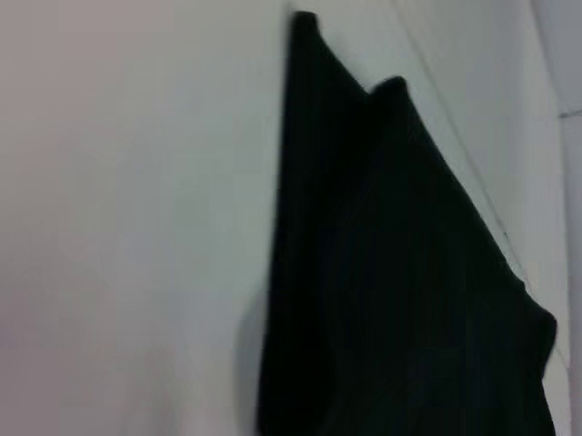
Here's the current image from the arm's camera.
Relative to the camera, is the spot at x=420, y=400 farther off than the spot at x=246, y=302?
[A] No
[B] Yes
B
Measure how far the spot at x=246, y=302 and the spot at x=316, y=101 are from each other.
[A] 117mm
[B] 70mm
A
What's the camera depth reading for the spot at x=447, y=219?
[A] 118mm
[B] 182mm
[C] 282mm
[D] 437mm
D
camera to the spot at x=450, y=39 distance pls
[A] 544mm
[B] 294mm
A
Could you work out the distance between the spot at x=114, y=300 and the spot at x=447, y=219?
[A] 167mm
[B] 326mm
B
